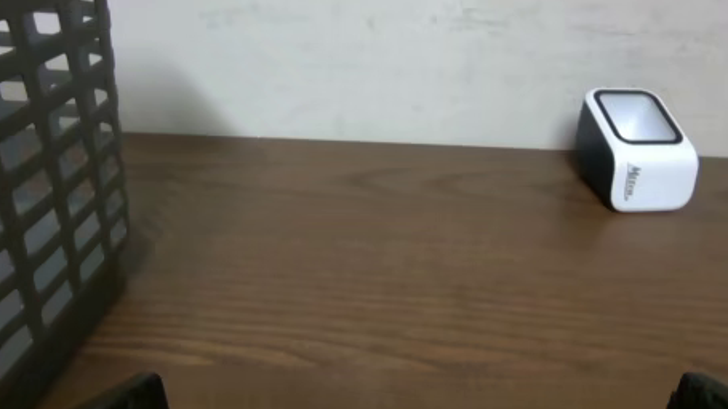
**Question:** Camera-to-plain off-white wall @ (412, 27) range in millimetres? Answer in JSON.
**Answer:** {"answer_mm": 553}

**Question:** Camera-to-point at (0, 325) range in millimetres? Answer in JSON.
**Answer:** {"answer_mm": 259}

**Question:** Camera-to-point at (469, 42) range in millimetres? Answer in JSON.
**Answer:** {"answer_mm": 556}

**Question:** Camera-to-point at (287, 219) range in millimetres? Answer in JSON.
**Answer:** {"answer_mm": 469}

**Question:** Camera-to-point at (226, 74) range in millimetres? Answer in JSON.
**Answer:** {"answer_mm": 589}

